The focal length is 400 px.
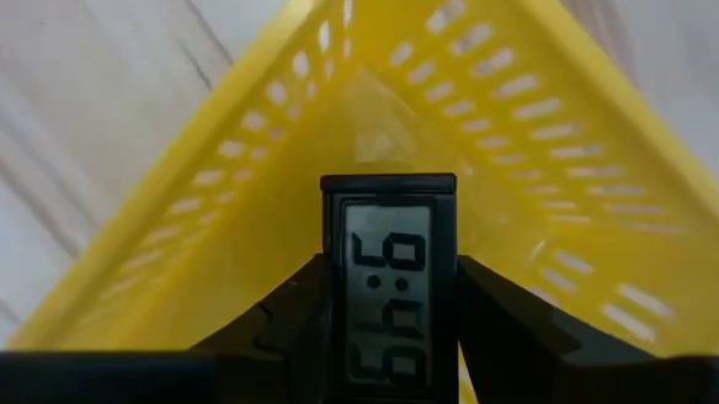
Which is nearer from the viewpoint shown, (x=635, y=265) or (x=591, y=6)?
(x=635, y=265)

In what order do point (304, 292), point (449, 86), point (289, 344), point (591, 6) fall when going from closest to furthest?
point (289, 344) < point (304, 292) < point (449, 86) < point (591, 6)

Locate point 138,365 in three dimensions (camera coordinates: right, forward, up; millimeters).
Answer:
(-20, 35, -15)

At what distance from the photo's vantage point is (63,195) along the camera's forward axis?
11.4cm

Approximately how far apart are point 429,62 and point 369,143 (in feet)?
0.100

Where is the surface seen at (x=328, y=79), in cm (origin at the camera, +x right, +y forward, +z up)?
(-0.9, 11.6, 3.5)

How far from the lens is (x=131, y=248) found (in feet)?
0.219

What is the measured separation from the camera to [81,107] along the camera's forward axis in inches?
4.37

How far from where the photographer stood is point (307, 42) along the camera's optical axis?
0.071 metres

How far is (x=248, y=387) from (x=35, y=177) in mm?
108

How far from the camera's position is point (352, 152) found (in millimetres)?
121

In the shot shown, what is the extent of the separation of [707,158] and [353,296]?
0.139 m

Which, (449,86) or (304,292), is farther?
(449,86)

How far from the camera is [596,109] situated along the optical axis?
0.078m

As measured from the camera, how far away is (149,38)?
0.111m

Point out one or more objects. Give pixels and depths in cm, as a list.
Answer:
- small black digital clock (389,293): 9.4 cm
- yellow basket (552,165): 10.6 cm

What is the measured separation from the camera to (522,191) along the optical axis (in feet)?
0.421

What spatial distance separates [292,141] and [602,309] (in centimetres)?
10.0
